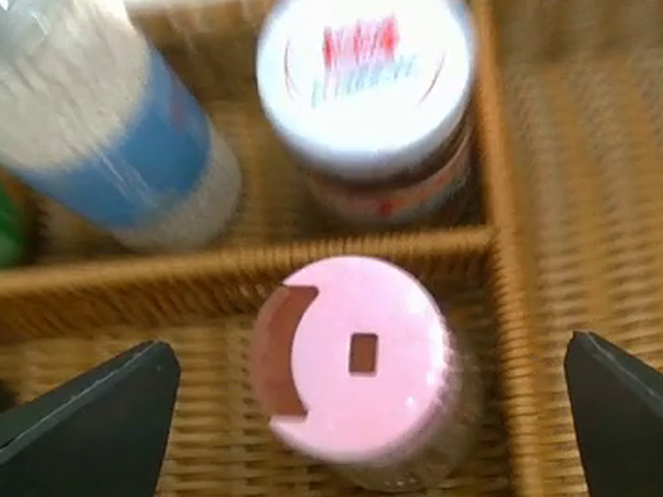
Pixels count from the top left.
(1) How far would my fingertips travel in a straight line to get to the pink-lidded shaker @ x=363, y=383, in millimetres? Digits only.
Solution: 17
